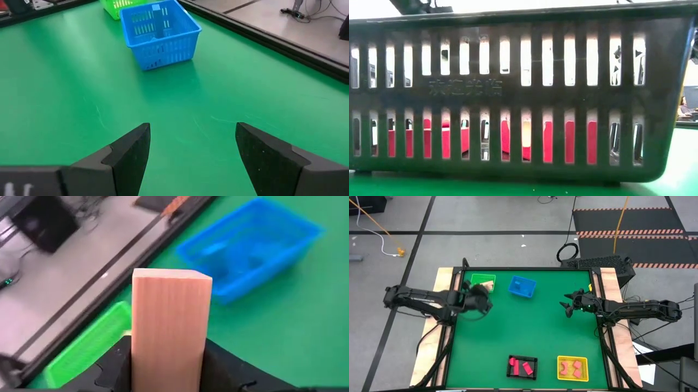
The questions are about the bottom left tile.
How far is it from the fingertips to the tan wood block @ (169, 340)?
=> 2.9 cm
